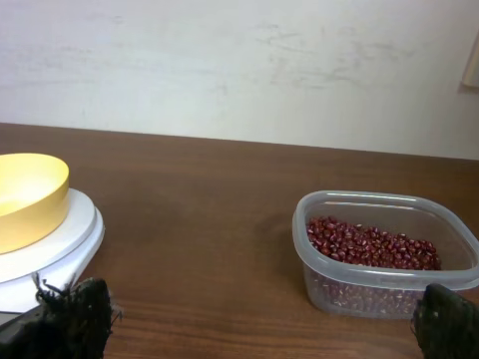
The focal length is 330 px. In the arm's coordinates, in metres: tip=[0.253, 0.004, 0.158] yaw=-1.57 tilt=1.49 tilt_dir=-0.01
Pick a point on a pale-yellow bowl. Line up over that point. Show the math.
Pale-yellow bowl: pixel (4, 202)
Going straight down, the gripper lands: below the picture
Offset right in the picture: about -0.263 m
Offset up in the picture: about 0.207 m
Picture right, in the arm's axes = (cos(yaw), sin(yaw)) = (cos(-1.57), sin(-1.57)) = (0.001, -1.000)
Picture up, in the arm's axes = (-sin(yaw), cos(yaw)) = (1.000, 0.001)
Move = offset right * picture right + offset up * picture up = -0.263 * (0.001, -1.000) + 0.207 * (1.000, 0.001) = (0.207, 0.263) m
New position = tip + move = (0.253, 0.004) + (0.207, 0.263) = (0.460, 0.267) m
Distance to move = sqrt(0.207^2 + 0.263^2) = 0.335 m
Lined up before the move (within 0.02 m)? 0.335 >= 0.02, so no
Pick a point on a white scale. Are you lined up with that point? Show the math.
White scale: pixel (82, 234)
Going straight down, the gripper lands: below the picture
Offset right in the picture: about -0.173 m
Offset up in the picture: about 0.179 m
Picture right, in the arm's axes = (cos(yaw), sin(yaw)) = (cos(-1.57), sin(-1.57)) = (0.001, -1.000)
Picture up, in the arm's axes = (-sin(yaw), cos(yaw)) = (1.000, 0.001)
Move = offset right * picture right + offset up * picture up = -0.173 * (0.001, -1.000) + 0.179 * (1.000, 0.001) = (0.179, 0.173) m
New position = tip + move = (0.253, 0.004) + (0.179, 0.173) = (0.432, 0.177) m
Distance to move = sqrt(0.179^2 + 0.173^2) = 0.249 m
Lined up (within 0.02 m)? 0.249 >= 0.02, so no
